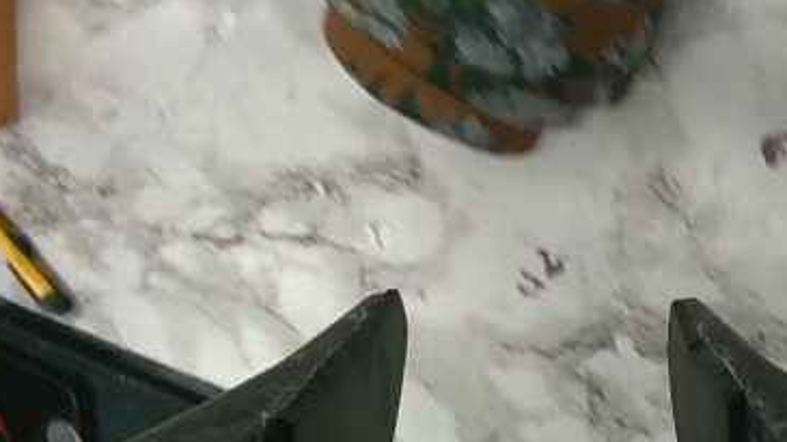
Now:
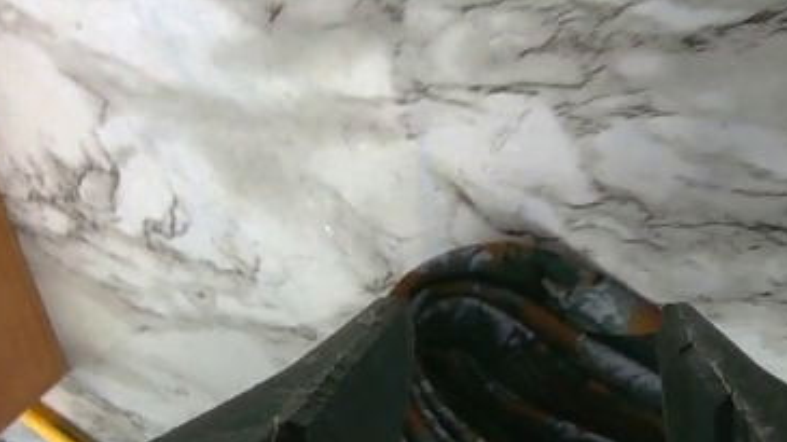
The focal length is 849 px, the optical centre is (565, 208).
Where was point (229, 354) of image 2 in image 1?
[168, 32]
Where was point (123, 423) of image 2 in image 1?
[49, 189]
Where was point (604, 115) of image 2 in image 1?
out of view
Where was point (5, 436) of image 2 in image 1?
out of view
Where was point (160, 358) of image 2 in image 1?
[103, 68]
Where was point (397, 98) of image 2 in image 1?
out of view
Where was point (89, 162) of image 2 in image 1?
out of view
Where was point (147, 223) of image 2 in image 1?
out of view
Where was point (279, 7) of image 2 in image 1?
out of view
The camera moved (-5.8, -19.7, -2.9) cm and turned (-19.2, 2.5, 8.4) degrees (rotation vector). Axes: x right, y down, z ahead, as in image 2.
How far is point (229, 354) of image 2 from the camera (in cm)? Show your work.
Same point in image 1: (168, 32)
Lens distortion: small
Without the rotation = (168, 32) rotated by (19.2, -2.5, -8.4) degrees = (19, -231)
Disparity in y = -231 − 354 = -585 px
Pixels from centre = -231 − 208 = -439 px
Depth = (focal length × move down − pixels from centre × move ahead) ÷ disparity = (849 × (-19.7) − (-439) × (-2.9)) ÷ (-585) = (-16725.3 − 1273.1) ÷ (-585) = -17998.4 ÷ (-585) = 30.8 cm
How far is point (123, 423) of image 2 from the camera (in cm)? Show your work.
Same point in image 1: (49, 189)
Lens distortion: small
Without the rotation = (49, 189) rotated by (19.2, -2.5, -8.4) degrees = (-51, -25)
Disparity in y = -25 − 423 = -448 px
Pixels from centre = -25 − 208 = -233 px
Depth = (focal length × move down − pixels from centre × move ahead) ÷ disparity = (849 × (-19.7) − (-233) × (-2.9)) ÷ (-448) = (-16725.3 − 675.7) ÷ (-448) = -17401 ÷ (-448) = 38.8 cm
